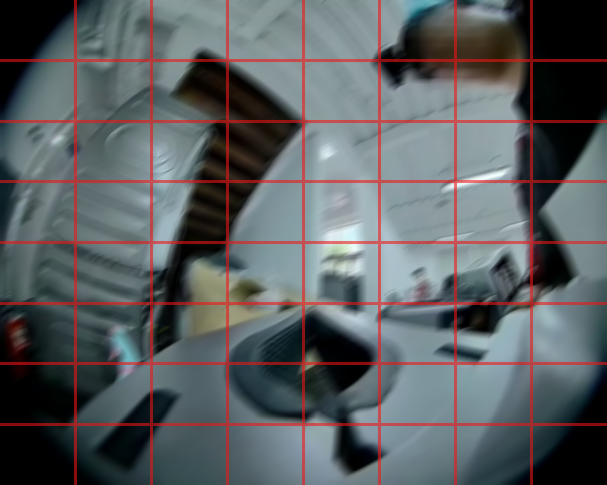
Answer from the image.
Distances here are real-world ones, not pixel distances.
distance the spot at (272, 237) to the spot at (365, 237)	104cm
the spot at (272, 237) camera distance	131cm
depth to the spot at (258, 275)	131cm
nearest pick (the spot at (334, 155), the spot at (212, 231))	The spot at (334, 155)
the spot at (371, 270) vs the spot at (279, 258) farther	The spot at (371, 270)
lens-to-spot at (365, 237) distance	160cm
